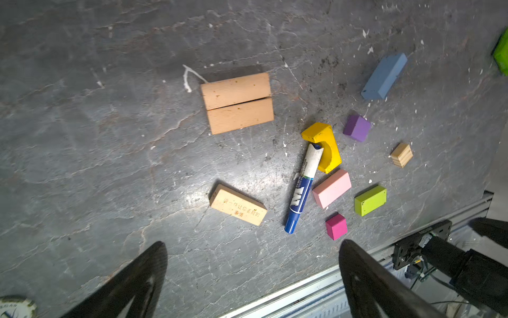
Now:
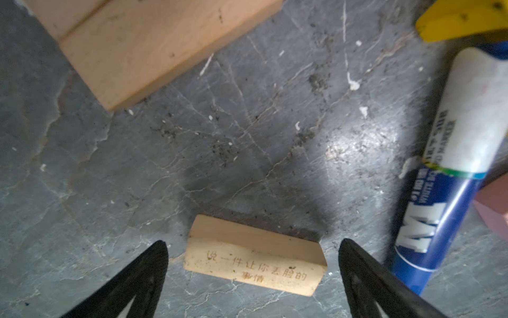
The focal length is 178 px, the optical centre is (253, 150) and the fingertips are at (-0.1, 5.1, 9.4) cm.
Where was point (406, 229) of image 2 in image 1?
[294, 198]
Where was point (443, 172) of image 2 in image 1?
[304, 177]
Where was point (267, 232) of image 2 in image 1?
[245, 196]
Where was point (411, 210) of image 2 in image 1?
[295, 190]
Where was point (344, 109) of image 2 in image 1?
[281, 152]
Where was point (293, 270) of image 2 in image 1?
[255, 211]
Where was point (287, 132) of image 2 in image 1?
[262, 155]
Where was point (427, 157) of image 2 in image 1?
[301, 172]
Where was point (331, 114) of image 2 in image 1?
[277, 152]
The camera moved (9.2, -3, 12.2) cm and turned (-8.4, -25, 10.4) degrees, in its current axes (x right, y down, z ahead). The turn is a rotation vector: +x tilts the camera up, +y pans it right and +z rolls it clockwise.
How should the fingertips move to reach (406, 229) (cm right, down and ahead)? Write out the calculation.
Match in image 1: (294, 198)
Lens distortion: small
Without the rotation = (294, 198) rotated by (8.4, 25, -10.4) degrees = (397, 161)
Parallax in y = 161 − 229 = -68 px
Pixels from centre = 161 − 150 = 11 px
Depth = (focal length × move down − pixels from centre × move ahead) ÷ parallax = (178 × (-3) − 11 × 12.2) ÷ (-68) = (-534 − 134.2) ÷ (-68) = -668.2 ÷ (-68) = 9.8 cm
Right of the camera ≈ 8.5 cm
Down from the camera ≈ 4.1 cm
From the fingertips = (right, down, depth) − fingertips = (8.5, 4.1, 9.8) − (-0.1, 5.1, 9.4) = (8.6, -1.0, 0.4) cm
Between the fingers? no
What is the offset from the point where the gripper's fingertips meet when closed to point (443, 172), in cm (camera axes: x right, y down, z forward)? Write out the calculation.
Match in image 1: (304, 177)
Lens distortion: small, but non-square pixels can throw off triangulation
Estimated depth ≈ 7.5 cm
Right of the camera = (x − centre x) × depth ÷ focal length = (443 − 253) × 7.5 ÷ 178 = 8.0 cm
Down from the camera = (y − centre y) × depth ÷ focal length = (172 − 150) × 7.5 ÷ 178 = 0.9 cm
From the fingertips = (right, down, depth) − fingertips = (8.0, 0.9, 7.5) − (-0.1, 5.1, 9.4) = (8.1, -4.2, -1.9) cm
Between the fingers? no
